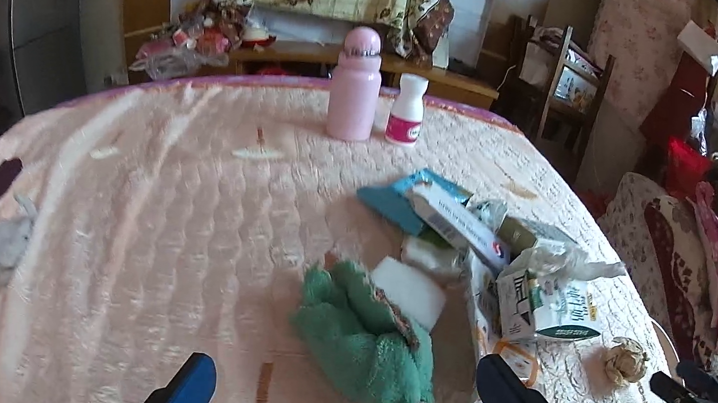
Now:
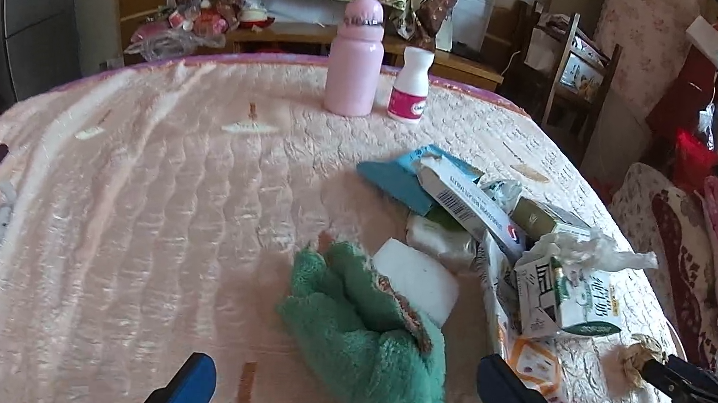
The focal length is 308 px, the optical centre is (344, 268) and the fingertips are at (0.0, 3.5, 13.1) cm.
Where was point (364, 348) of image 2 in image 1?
[364, 347]
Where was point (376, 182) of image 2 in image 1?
[375, 206]
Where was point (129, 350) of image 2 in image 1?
[158, 354]
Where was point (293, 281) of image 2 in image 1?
[303, 294]
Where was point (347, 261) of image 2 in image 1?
[349, 277]
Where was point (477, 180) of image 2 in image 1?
[466, 201]
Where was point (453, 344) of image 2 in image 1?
[440, 345]
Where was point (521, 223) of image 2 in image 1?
[506, 239]
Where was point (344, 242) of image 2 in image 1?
[346, 261]
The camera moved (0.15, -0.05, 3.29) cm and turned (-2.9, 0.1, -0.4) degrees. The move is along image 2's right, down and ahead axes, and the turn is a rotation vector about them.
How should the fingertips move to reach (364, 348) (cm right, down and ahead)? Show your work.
In image 1: (364, 347)
Lens distortion: small
With the camera's turn undone = (364, 347) rotated by (2.9, -0.1, 0.4) degrees = (363, 331)
Parallax in y = 331 - 348 = -17 px
Pixels from centre = 331 - 268 = 63 px
Depth = (focal length * move down - pixels from centre * move ahead) / parallax = (308 * (-0.05) - 63 * 3.29) / (-17) = (-15.4 - 207.27) / (-17) = -222.67 / (-17) = 13.1 cm
Right of the camera = (x - centre x) * depth / focal length = (364 - 344) * 13.1 / 308 = 0.9 cm
Down from the camera = (y - centre y) * depth / focal length = (348 - 268) * 13.1 / 308 = 3.4 cm
Offset = (right, down, depth) - fingertips = (0.9, 3.4, 13.1) - (0.0, 3.5, 13.1) = (0.9, -0.1, 0.0) cm
Would closing now pinch that exact spot? yes
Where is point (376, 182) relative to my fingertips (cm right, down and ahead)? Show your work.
In image 1: (375, 206)
Lens distortion: small
With the camera's turn undone = (375, 206) rotated by (2.9, -0.1, 0.4) degrees = (375, 190)
Parallax in y = 190 - 182 = 8 px, too small to triangulate
Estimated depth: about 25.9 cm
Right of the camera: about 2.8 cm
Down from the camera: about -7.5 cm
Offset = (right, down, depth) - fingertips = (2.8, -7.5, 25.9) - (0.0, 3.5, 13.1) = (2.8, -11.0, 12.8) cm
Would closing now pinch that exact spot? no
